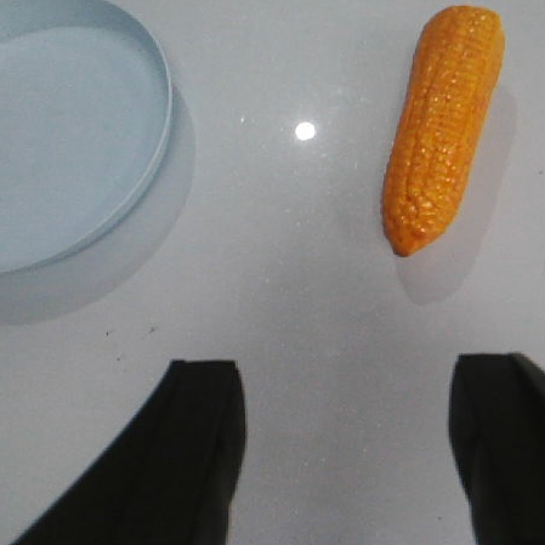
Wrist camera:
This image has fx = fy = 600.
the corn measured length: 129mm
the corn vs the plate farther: the plate
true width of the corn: 38mm
